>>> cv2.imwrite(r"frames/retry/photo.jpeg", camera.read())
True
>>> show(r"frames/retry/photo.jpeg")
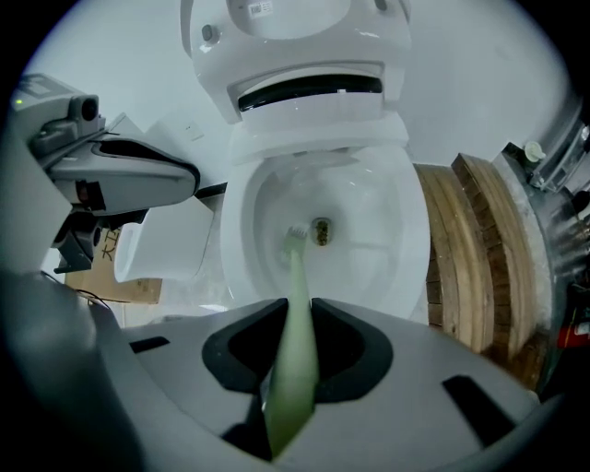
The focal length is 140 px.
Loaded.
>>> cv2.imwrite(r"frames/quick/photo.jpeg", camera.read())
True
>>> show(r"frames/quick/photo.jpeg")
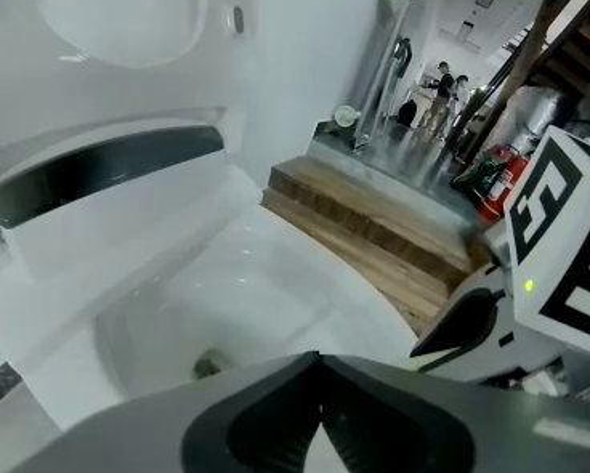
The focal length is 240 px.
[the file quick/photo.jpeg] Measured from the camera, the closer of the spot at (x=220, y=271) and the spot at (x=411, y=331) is the spot at (x=411, y=331).
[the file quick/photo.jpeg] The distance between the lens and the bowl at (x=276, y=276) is seventeen inches.
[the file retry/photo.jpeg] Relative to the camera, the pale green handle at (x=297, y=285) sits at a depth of five inches.
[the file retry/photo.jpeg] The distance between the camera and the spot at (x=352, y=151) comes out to eleven inches.
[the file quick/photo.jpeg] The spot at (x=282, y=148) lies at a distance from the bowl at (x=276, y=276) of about thirty-two inches.
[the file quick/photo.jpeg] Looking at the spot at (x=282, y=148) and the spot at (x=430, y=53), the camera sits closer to the spot at (x=282, y=148).
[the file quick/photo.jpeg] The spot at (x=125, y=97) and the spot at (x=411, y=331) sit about eighteen inches from each other.
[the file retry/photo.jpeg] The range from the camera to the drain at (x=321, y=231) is nineteen inches.
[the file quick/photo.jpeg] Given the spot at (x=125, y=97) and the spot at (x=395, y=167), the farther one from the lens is the spot at (x=395, y=167).
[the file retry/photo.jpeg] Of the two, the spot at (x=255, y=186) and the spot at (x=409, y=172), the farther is the spot at (x=255, y=186).
